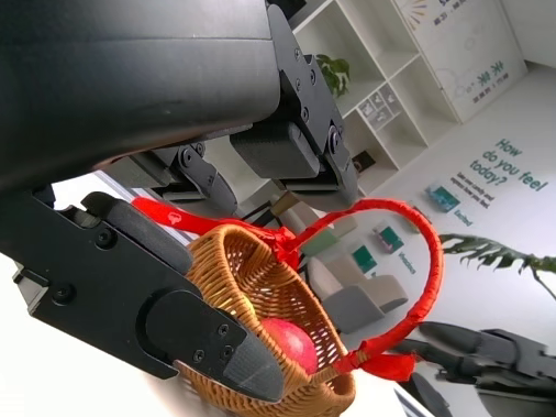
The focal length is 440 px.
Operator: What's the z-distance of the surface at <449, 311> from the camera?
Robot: ~2.901 meters
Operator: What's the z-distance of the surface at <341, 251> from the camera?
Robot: ~3.739 meters
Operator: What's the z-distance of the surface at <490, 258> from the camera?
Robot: ~2.030 meters
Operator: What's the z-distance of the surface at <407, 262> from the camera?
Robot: ~3.359 meters
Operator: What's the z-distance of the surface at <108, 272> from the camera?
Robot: ~0.089 meters
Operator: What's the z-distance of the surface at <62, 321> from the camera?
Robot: ~0.084 meters
